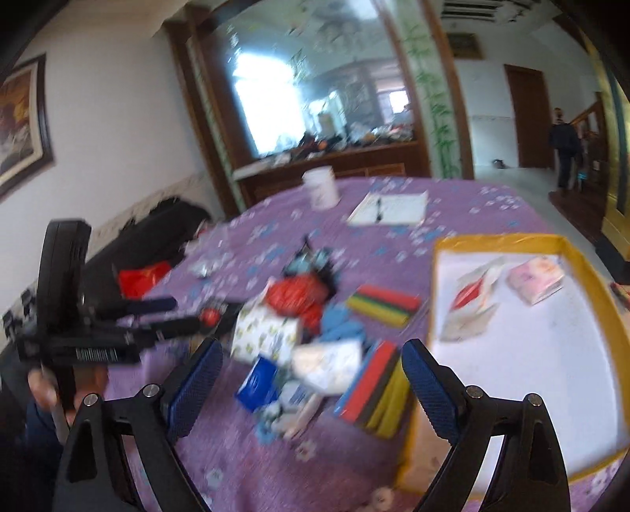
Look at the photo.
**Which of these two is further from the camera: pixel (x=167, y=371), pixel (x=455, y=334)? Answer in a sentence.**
Pixel (x=167, y=371), it's more distant.

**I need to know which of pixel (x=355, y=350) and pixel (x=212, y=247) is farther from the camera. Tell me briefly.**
Pixel (x=212, y=247).

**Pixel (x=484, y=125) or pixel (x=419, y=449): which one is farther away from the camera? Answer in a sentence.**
Pixel (x=484, y=125) is the farther one.

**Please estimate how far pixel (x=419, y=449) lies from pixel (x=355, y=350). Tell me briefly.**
Looks like 10.7 cm.

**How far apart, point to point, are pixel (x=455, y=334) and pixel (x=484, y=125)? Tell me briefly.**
Looks like 475.0 cm.

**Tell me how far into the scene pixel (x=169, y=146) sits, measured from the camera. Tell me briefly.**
Somewhere near 147.2 cm.

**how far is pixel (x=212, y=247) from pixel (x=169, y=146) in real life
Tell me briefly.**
Estimated: 157.8 cm.

